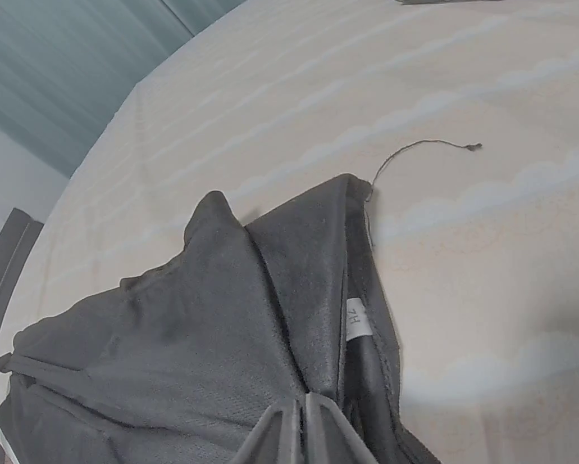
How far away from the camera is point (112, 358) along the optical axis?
0.596 ft

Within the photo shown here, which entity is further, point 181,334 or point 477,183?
point 181,334

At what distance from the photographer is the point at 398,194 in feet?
0.49

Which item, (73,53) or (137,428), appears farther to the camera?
(73,53)

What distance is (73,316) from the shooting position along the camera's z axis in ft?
0.78

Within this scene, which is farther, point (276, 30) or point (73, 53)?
point (73, 53)

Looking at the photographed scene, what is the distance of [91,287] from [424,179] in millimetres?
356

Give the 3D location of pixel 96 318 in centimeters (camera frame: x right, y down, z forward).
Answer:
(-16.7, 7.2, 21.8)

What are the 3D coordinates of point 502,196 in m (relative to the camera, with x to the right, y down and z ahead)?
(0.099, -0.018, 0.118)

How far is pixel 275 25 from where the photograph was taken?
0.46 m

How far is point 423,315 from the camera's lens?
112mm

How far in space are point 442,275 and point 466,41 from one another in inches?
7.63

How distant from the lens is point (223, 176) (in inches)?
10.05

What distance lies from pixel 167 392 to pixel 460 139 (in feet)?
0.69

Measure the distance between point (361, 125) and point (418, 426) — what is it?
178 millimetres

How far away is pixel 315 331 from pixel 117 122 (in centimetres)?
107.2

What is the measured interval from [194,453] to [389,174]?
0.18m

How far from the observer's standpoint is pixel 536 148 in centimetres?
11.8

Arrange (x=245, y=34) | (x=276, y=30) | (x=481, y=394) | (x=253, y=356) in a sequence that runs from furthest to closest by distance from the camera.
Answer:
1. (x=245, y=34)
2. (x=276, y=30)
3. (x=253, y=356)
4. (x=481, y=394)

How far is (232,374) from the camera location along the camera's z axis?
11.9cm

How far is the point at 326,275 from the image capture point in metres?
0.12

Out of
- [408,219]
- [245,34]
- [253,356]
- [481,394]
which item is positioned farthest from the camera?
[245,34]

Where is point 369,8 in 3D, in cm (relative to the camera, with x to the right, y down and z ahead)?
(9.6, -27.3, 30.1)
